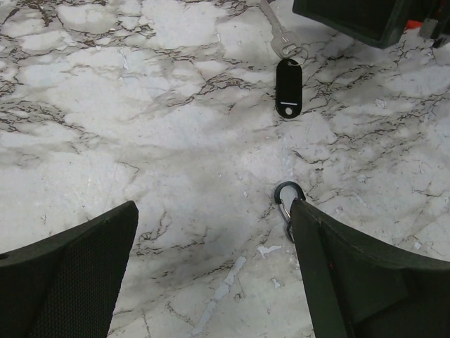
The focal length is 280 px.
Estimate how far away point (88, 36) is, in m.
0.198
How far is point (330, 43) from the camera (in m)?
0.232
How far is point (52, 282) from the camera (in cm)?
7.5
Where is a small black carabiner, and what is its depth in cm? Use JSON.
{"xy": [294, 184], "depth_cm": 20.9}
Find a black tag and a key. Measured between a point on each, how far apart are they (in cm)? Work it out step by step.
Black tag: at (290, 79), depth ≈ 22.0 cm
Key: at (286, 46), depth ≈ 22.5 cm
Gap across the image ≈ 2.9 cm
Depth gap = 22.5 - 22.0 = 0.5 cm
Distance = √(gap across the image² + depth gap²) = √(2.9² + 0.5²) = 2.9 cm
